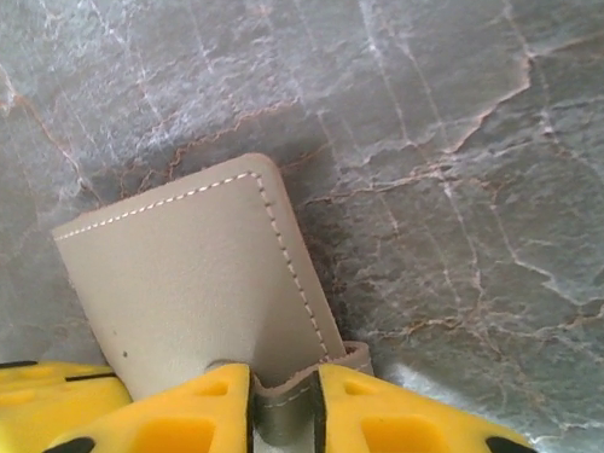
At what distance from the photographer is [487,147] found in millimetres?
80

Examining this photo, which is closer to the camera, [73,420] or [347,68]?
[347,68]

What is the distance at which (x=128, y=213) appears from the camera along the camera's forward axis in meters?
0.104

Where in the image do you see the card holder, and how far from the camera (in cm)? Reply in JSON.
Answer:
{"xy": [186, 272], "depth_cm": 10.1}

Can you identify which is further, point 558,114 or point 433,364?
point 433,364

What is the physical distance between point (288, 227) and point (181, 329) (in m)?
0.037

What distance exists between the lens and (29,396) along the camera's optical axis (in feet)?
0.401

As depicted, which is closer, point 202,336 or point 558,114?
point 558,114

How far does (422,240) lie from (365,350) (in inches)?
1.00

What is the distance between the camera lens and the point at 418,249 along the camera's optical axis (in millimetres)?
91

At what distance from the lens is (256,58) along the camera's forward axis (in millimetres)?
95

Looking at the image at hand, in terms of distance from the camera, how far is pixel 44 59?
0.416 ft

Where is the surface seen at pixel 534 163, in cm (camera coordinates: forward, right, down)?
(7.7, 3.8, -1.0)

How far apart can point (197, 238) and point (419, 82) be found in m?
0.052

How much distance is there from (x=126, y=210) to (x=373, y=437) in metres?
0.069

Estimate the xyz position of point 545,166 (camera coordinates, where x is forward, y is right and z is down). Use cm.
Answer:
(7.7, 3.9, -1.0)

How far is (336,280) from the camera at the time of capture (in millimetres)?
103

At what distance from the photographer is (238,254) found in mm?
94
